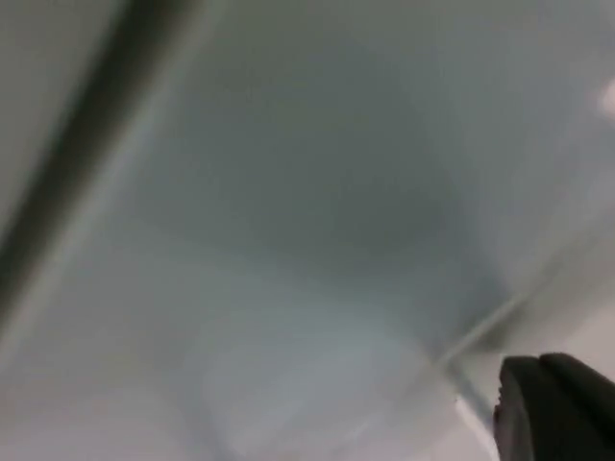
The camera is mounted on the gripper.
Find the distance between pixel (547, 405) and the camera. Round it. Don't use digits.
Ten centimetres
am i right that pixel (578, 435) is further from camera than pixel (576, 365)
No
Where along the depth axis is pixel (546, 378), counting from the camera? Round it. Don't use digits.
Eleven centimetres
